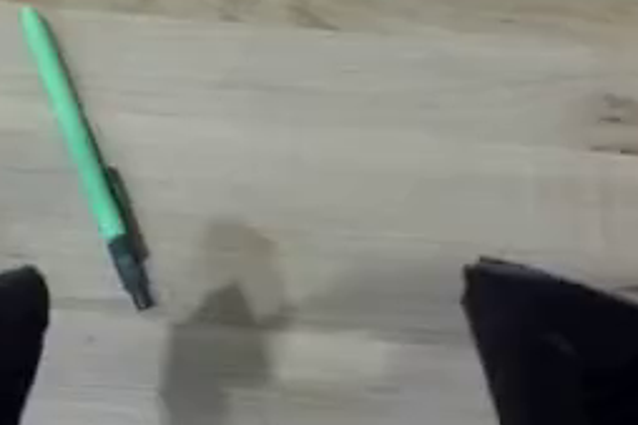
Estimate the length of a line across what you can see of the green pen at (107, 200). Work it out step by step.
Actual span ≈ 14.4 cm
Edges: (34, 10), (148, 305)
Apparent span = √((148 − 34)² + (305 − 10)²) = 316 px
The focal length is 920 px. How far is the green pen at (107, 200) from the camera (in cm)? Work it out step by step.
Depth = focal length × actual span / apparent span = 920 × 14.4 / 316 = 41.9 cm
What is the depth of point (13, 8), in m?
0.423
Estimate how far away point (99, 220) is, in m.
0.403
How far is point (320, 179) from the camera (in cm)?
40.8
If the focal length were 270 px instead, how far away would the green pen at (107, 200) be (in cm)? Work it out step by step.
Depth = focal length × actual span / apparent span = 270 × 14.4 / 316 = 12.3 cm
